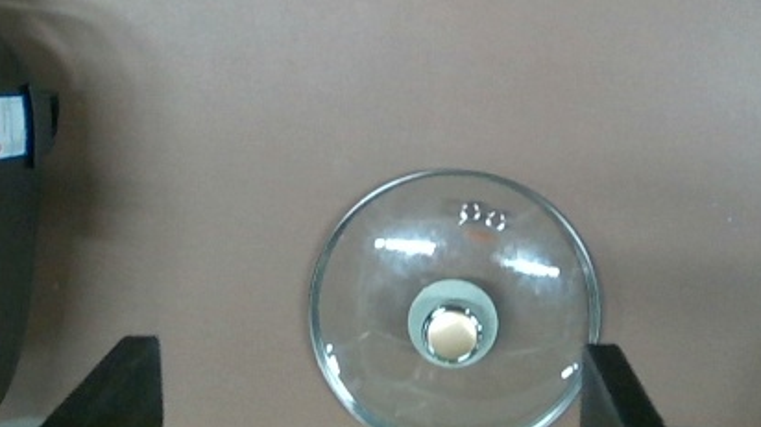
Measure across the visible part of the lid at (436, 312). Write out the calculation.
True size ≈ 24.0 cm
Edge pixels: (311, 312), (599, 312)
Size in the image = 599 - 311 = 288 px
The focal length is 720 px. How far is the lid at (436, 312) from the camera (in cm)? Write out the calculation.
Distance from the camera = focal length × true size / size in the image = 720 × 24.0 / 288 = 60.0 cm
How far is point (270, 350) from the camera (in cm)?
60.6
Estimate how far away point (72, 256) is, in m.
0.612
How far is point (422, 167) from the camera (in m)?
0.596
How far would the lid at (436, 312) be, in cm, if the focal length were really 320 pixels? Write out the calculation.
Distance from the camera = focal length × true size / size in the image = 320 × 24.0 / 288 = 26.7 cm
